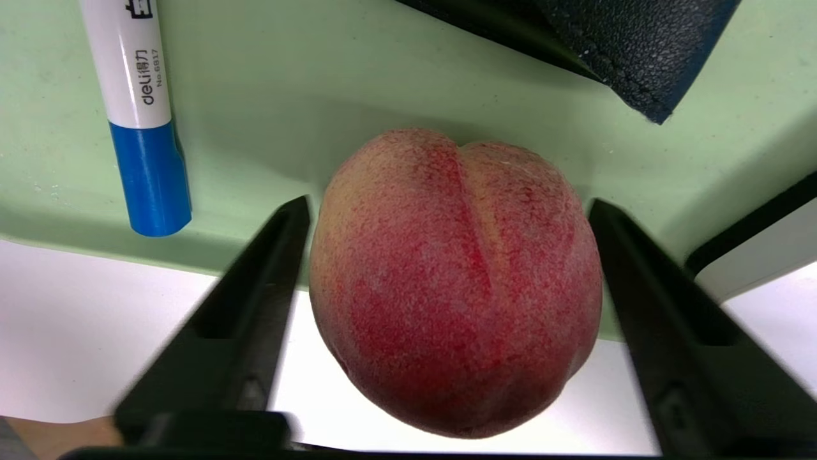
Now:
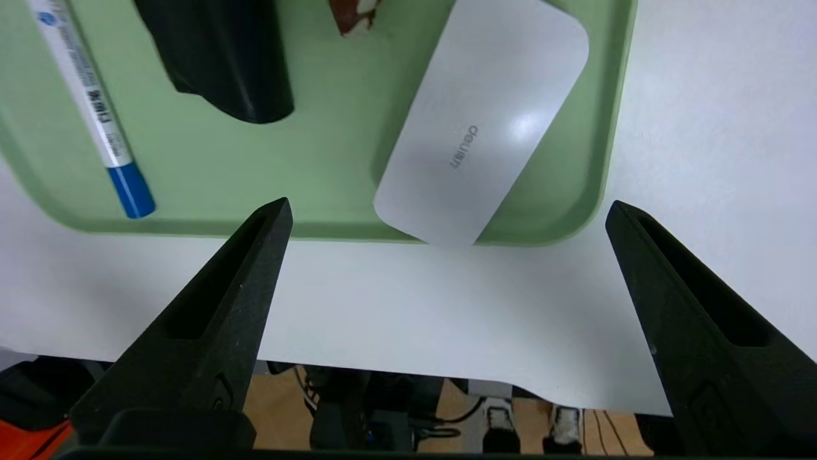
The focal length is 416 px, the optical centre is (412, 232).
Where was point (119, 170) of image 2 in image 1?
[140, 135]
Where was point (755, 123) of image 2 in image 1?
out of view
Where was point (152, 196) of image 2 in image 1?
[189, 192]
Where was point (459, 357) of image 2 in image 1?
out of view
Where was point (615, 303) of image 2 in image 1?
out of view
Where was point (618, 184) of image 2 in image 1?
out of view
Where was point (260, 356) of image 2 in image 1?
[295, 439]
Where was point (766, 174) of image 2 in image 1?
out of view
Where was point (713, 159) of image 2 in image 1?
out of view
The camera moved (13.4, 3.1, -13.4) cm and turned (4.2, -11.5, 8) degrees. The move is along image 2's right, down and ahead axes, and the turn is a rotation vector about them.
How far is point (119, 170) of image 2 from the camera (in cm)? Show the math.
Match in image 1: (140, 135)
Lens distortion: small
With the camera's turn undone = (140, 135) rotated by (-4.2, 11.5, -8) degrees = (241, 204)
Parallax in x = 241 − 119 = 122 px
Pixels from centre = 241 − 412 = -171 px
Depth = (focal length × move right − pixels from centre × move ahead) ÷ parallax = (416 × 13.4 − (-171) × (-13.4)) ÷ 122 = (5574.4 − 2291.4) ÷ 122 = 3283 ÷ 122 = 26.9 cm
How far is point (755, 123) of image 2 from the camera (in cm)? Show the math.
Match in image 1: out of view, so can't triangulate
Depth ≈ 19.9 cm
